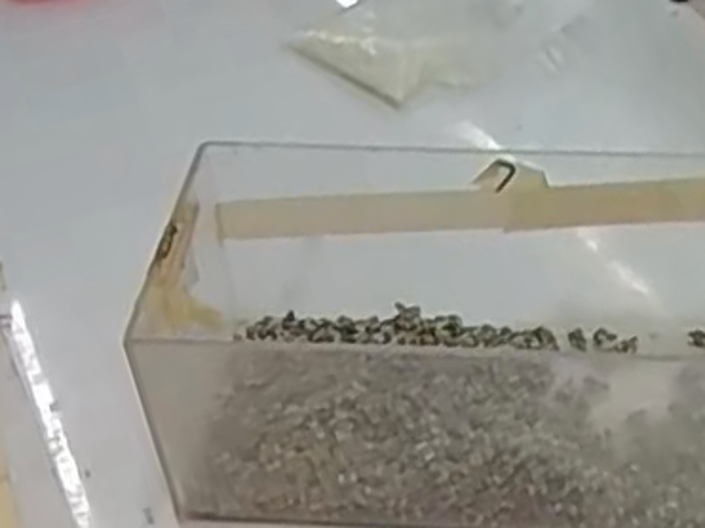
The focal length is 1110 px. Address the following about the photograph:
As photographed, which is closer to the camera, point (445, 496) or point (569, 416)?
point (445, 496)

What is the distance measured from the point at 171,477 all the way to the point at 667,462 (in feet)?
0.46

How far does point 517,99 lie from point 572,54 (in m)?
0.04

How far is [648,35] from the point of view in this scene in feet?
1.73

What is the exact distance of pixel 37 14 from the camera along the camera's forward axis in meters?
0.59

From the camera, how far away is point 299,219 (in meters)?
0.35

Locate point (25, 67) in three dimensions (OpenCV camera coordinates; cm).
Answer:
(-17.2, -10.4, 59.7)

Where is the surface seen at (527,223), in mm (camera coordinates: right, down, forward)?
(55, -13, 345)

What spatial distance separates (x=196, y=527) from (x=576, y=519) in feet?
0.35

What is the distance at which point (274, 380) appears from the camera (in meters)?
0.35

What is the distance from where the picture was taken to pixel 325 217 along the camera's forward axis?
34.8cm

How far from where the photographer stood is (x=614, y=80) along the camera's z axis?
50.6 cm

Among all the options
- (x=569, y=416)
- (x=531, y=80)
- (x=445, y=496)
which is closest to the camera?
(x=445, y=496)

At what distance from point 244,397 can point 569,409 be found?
101mm

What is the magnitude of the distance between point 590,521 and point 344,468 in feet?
0.23

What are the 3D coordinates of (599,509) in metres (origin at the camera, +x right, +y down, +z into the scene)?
(0.067, 0.067, 0.300)

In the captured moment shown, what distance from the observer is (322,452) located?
1.028 feet

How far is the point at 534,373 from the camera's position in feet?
1.12

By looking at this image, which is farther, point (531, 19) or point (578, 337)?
point (531, 19)

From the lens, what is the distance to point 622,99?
0.50 meters

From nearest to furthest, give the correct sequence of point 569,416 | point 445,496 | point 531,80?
point 445,496 < point 569,416 < point 531,80

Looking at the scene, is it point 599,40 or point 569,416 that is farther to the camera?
point 599,40
